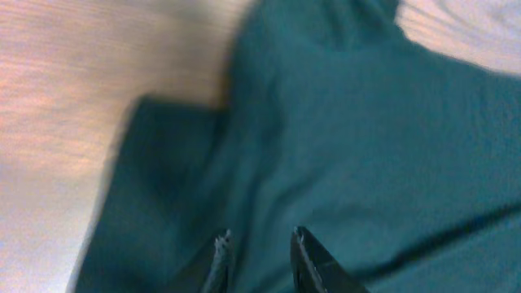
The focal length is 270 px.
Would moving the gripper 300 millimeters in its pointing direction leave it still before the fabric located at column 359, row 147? No.
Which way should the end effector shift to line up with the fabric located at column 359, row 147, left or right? Right.
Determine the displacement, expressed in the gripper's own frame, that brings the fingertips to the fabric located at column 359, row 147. 101 millimeters to the right / 49 millimeters down / 174 millimeters forward.
